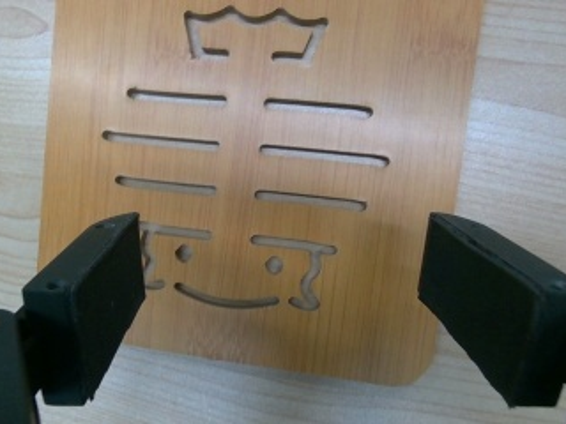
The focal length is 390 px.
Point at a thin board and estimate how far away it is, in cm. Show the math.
Pixel: (257, 119)
Edges: (47, 163), (454, 194)
Size in the image = √((454 − 47)² + (194 − 163)²) = 408 px
Physical size ≈ 14.2 cm
Depth = focal length × physical size / size in the image = 390 × 14.2 / 408 = 13.6 cm
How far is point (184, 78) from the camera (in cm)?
13.2
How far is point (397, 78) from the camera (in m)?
0.12
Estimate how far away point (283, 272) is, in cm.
13.0
